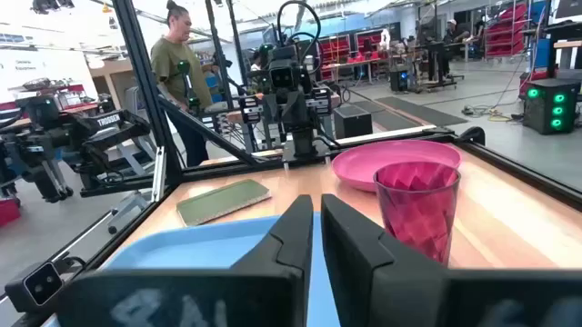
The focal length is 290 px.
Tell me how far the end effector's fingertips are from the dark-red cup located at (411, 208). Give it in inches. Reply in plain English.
Distance is 8 inches.
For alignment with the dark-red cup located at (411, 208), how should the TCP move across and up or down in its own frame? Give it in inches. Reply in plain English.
Shift 4 inches right and 3 inches down.
